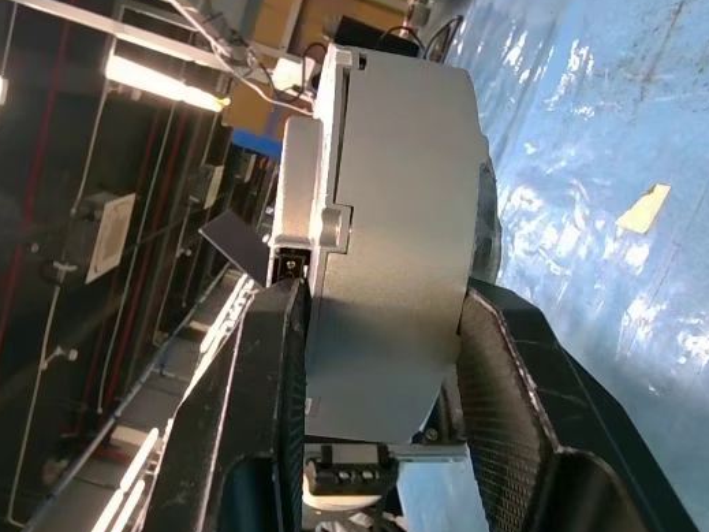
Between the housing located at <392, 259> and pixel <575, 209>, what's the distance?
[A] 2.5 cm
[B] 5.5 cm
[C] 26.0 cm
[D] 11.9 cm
[C]
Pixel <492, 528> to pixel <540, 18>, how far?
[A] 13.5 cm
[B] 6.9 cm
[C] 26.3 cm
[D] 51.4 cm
[D]
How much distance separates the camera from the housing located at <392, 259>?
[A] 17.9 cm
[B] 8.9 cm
[B]
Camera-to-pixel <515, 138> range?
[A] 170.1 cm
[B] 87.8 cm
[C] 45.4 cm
[C]
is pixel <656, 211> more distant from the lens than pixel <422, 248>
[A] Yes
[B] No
[A]
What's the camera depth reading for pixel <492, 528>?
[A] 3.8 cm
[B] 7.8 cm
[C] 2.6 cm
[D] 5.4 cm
[B]
